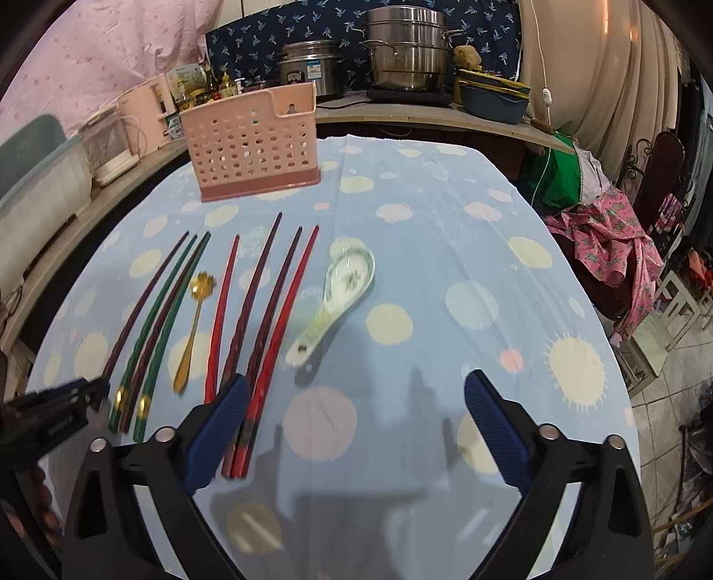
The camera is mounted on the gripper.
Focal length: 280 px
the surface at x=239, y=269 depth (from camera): 25 cm
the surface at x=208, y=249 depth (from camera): 27 cm
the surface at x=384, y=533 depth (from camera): 11 cm
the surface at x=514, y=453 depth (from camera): 6 cm
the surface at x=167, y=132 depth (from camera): 60 cm
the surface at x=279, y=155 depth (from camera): 32 cm
